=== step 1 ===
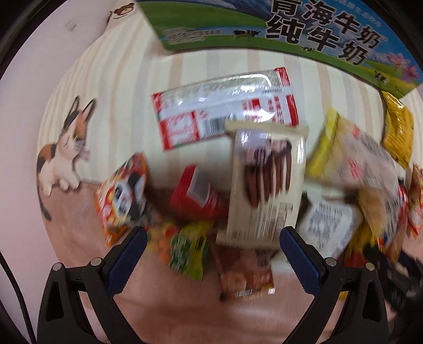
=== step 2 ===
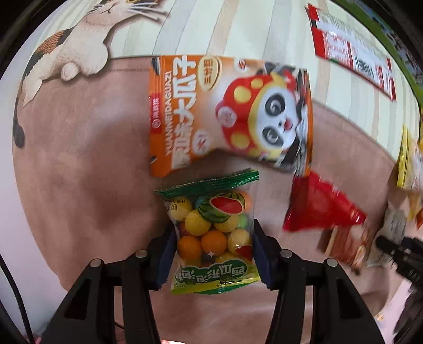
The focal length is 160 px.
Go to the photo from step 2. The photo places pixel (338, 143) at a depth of 100 mm.
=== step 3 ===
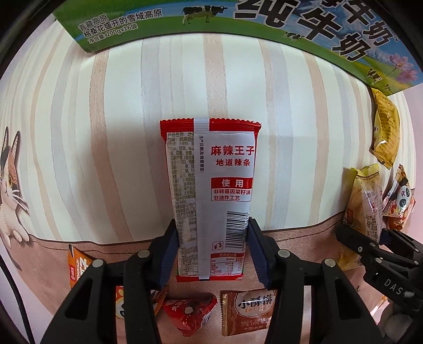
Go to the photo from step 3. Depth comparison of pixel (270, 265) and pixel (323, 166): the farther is pixel (323, 166).
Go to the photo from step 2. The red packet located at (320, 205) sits 104 mm from the camera.
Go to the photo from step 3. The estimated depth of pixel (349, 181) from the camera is 118 mm.
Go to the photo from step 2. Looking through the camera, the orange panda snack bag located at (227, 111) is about 88 mm away.
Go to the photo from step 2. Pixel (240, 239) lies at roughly 88 mm from the camera.
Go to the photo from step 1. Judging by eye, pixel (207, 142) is 145 mm from the camera.
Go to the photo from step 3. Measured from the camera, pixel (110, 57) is 75 mm away.
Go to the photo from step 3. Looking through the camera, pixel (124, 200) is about 103 mm away.
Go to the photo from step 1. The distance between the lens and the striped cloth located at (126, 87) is 153 mm.
